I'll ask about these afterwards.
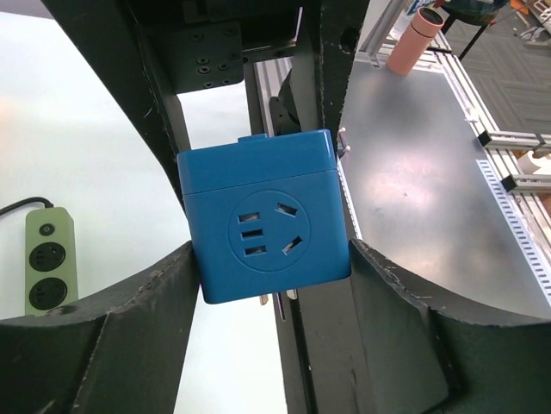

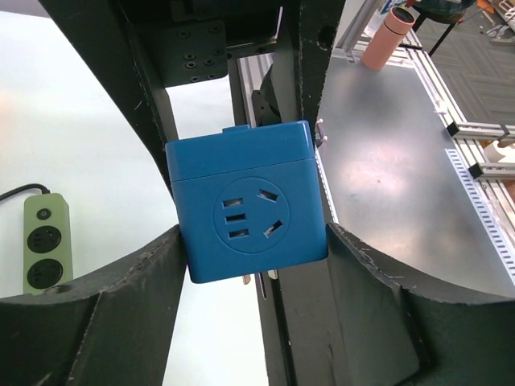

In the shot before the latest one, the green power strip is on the left.
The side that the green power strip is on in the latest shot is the left.
